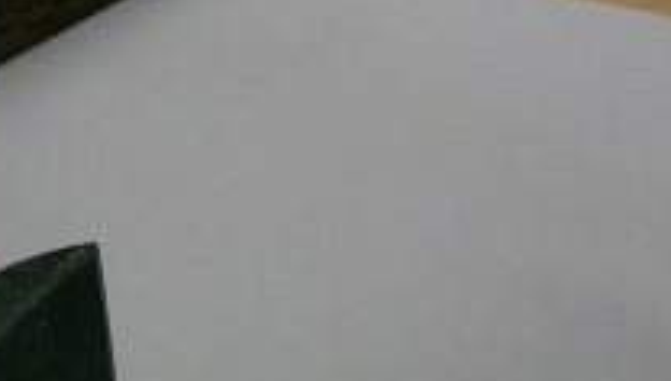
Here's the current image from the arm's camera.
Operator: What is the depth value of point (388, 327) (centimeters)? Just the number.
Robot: 25.6
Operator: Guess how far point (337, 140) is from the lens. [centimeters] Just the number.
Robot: 35.1
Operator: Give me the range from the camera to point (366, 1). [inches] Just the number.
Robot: 18.3
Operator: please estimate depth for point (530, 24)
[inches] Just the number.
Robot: 16.3
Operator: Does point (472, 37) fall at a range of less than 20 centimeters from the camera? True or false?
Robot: False
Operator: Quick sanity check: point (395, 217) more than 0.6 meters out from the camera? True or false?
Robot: False
